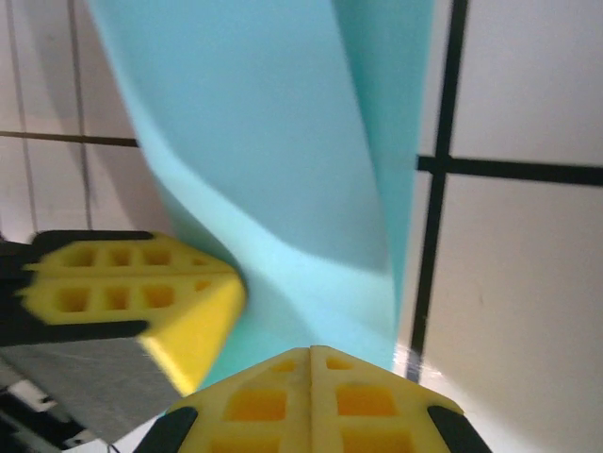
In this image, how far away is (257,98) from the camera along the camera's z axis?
115 mm

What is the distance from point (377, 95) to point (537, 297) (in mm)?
60

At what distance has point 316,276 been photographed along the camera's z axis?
0.115 metres

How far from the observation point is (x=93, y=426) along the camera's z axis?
0.119 metres

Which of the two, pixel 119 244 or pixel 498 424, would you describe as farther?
pixel 119 244

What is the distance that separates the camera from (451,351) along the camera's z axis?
9.2cm

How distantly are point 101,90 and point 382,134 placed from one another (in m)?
0.157

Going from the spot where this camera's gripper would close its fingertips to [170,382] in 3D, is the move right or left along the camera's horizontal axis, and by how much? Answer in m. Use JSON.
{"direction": "left", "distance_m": 0.043}

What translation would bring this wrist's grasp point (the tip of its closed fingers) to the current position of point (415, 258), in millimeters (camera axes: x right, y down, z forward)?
(27, -27, 1)

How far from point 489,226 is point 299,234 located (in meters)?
0.054

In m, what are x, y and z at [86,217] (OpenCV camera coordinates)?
(-0.128, -0.008, 0.220)

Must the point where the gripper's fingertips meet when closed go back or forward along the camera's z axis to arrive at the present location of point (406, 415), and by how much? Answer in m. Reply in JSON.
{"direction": "back", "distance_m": 0.033}

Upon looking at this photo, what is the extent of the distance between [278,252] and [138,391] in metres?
0.061

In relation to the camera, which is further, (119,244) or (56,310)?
(119,244)

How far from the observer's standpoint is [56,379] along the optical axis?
0.103 meters

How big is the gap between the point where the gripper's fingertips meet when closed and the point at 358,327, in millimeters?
22

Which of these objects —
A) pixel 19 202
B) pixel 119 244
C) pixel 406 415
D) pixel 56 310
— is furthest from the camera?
pixel 19 202

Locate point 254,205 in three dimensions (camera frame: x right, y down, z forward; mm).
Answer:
(-15, -8, 123)

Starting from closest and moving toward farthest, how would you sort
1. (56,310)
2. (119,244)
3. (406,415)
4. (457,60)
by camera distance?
(406,415) < (457,60) < (56,310) < (119,244)

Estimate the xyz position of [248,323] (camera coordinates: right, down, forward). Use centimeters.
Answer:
(-2.0, 3.5, 13.9)

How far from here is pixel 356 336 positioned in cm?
11.0

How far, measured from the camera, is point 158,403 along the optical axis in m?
0.121

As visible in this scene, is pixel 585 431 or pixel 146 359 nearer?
pixel 585 431

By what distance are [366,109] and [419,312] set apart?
2.14 inches

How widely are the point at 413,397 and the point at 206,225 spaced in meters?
0.096

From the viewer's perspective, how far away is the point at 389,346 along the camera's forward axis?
0.103 metres

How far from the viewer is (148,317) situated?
10.8cm
